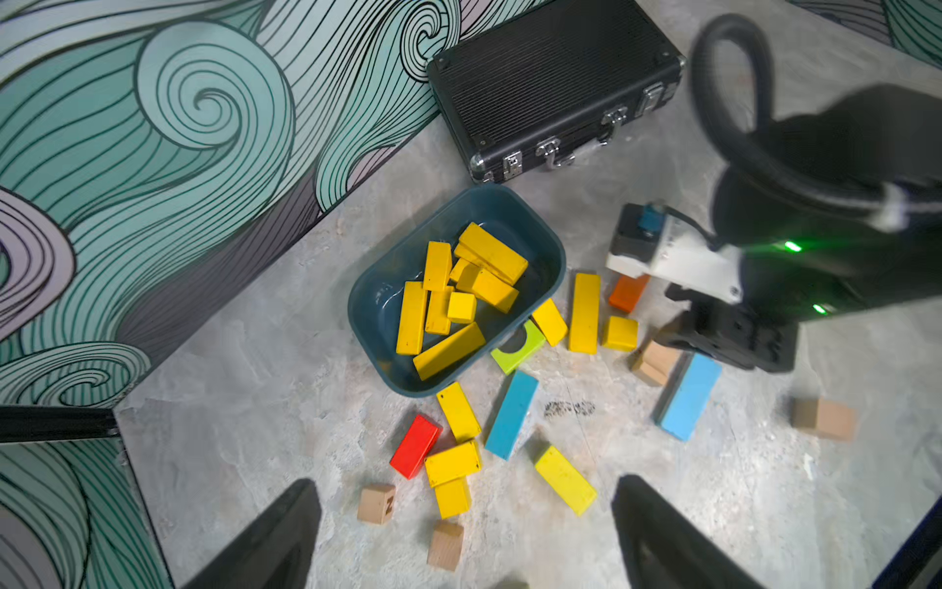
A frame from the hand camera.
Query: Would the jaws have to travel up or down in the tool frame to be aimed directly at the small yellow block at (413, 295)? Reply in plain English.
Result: To aim directly at the small yellow block at (413, 295), the end effector must shift, in its own frame, down.
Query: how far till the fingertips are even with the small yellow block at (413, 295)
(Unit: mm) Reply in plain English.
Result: The forward offset of the small yellow block at (413, 295) from the gripper's fingertips along the gripper's axis is 320 mm.
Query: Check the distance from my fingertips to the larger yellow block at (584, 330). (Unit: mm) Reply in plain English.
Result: The gap from the gripper tips to the larger yellow block at (584, 330) is around 318 mm.
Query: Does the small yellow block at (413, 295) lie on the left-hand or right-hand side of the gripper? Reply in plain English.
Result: To reach the small yellow block at (413, 295), the hand has to go left.
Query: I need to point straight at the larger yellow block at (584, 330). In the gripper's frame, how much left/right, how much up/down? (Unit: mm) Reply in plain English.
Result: The in-plane displacement from the gripper axis to the larger yellow block at (584, 330) amounts to 137 mm to the right and 116 mm down.
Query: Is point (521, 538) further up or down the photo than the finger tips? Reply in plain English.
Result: Point (521, 538) is further down in the photo.
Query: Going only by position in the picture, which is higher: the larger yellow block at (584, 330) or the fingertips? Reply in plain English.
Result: The larger yellow block at (584, 330) is higher in the picture.
